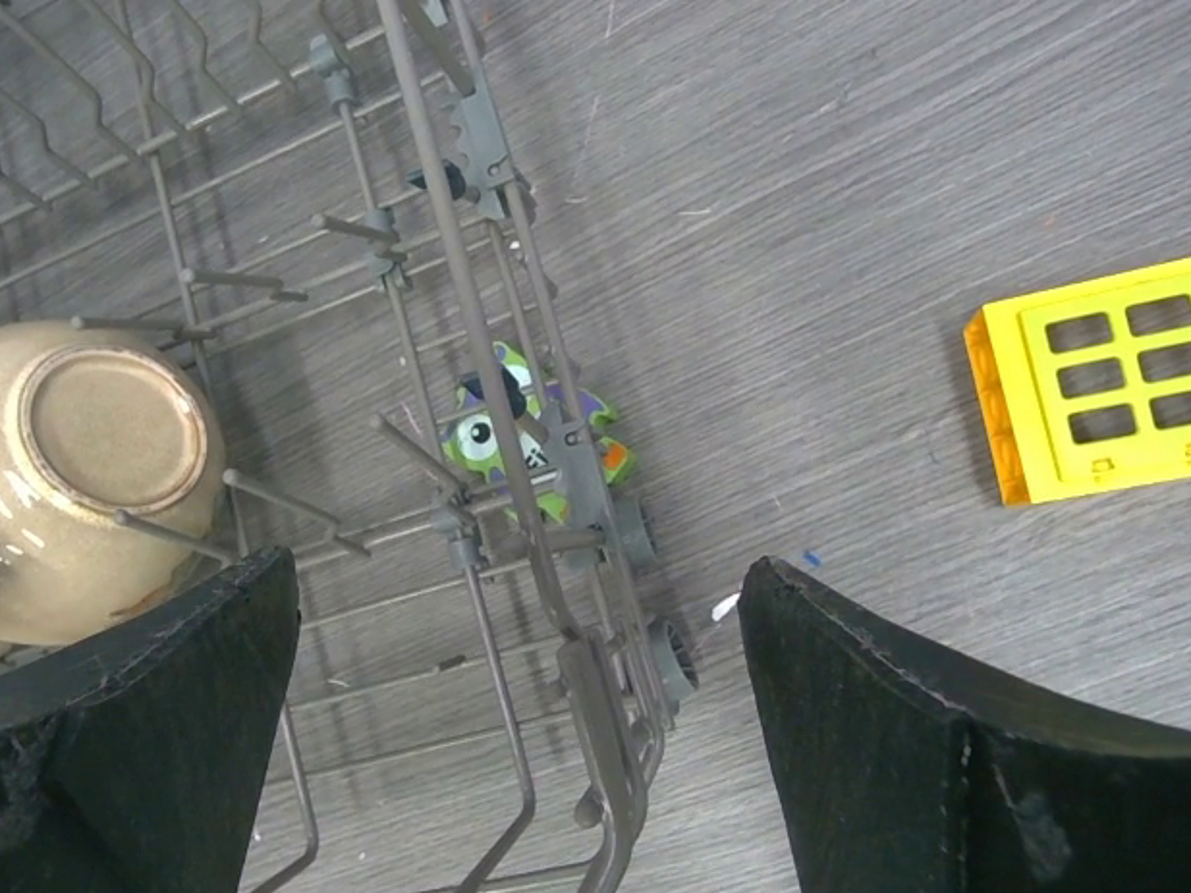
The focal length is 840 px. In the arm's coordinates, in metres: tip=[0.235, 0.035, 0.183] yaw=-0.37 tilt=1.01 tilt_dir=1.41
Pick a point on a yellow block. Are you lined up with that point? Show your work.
Yellow block: at (1172, 371)
Spot straight below the gripper: (665, 569)
Error right in the picture ≈ 0.155 m
Error up in the picture ≈ 0.058 m
Picture right, in the arm's axes = (cos(yaw), sin(yaw)) = (cos(-0.37), sin(-0.37)) = (0.932, -0.362)
Picture up, in the arm's axes = (-sin(yaw), cos(yaw)) = (0.362, 0.932)
Move = error right * picture right + error up * picture up = 0.155 * (0.932, -0.362) + 0.058 * (0.362, 0.932) = (0.165, -0.002) m
New position = tip + move = (0.235, 0.035) + (0.165, -0.002) = (0.400, 0.033) m
Distance to move = sqrt(0.165^2 + (-0.002)^2) = 0.165 m
Lined up (within 0.02 m)? 0.165 >= 0.02, so no
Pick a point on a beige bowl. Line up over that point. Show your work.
Beige bowl: at (47, 429)
Spot straight below the gripper: (665, 569)
Error right in the picture ≈ -0.166 m
Error up in the picture ≈ 0.042 m
Picture right, in the arm's axes = (cos(yaw), sin(yaw)) = (cos(-0.37), sin(-0.37)) = (0.932, -0.362)
Picture up, in the arm's axes = (-sin(yaw), cos(yaw)) = (0.362, 0.932)
Move = error right * picture right + error up * picture up = -0.166 * (0.932, -0.362) + 0.042 * (0.362, 0.932) = (-0.140, 0.099) m
New position = tip + move = (0.235, 0.035) + (-0.140, 0.099) = (0.095, 0.134) m
Distance to move = sqrt((-0.140)^2 + 0.099^2) = 0.171 m
Lined up before moving (within 0.02 m)? 0.171 >= 0.02, so no
